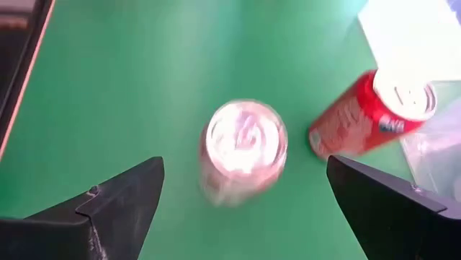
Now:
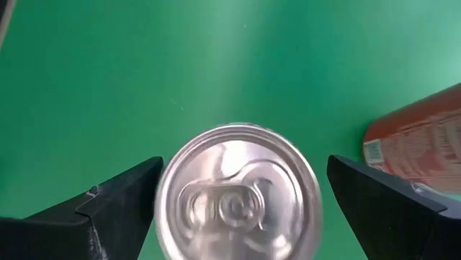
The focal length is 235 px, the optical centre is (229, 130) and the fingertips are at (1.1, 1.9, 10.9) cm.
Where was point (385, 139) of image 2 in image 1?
[320, 126]
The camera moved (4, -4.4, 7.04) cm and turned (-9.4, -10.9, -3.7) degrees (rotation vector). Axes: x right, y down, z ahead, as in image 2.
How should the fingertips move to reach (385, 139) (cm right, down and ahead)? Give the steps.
In image 1: (320, 126)
Lens distortion: small
Without the rotation = (320, 126) rotated by (9.4, 10.9, 3.7) degrees = (380, 93)
Disparity in y = 93 - 139 = -46 px
Pixels from centre = 93 - 130 = -37 px
Depth = (focal length * move down - pixels from centre * move ahead) / disparity = (235 * (-4.4) - (-37) * 7.04) / (-46) = (-1034 - (-260.48)) / (-46) = -773.52 / (-46) = 16.8 cm
Right of the camera = (x - centre x) * depth / focal length = (385 - 229) * 16.8 / 235 = 11.2 cm
Down from the camera = (y - centre y) * depth / focal length = (139 - 130) * 16.8 / 235 = 0.6 cm
Offset = (right, down, depth) - fingertips = (11.2, 0.6, 16.8) - (1.1, 1.9, 10.9) = (10.1, -1.3, 5.9) cm
Is that point where the fingertips would close? no
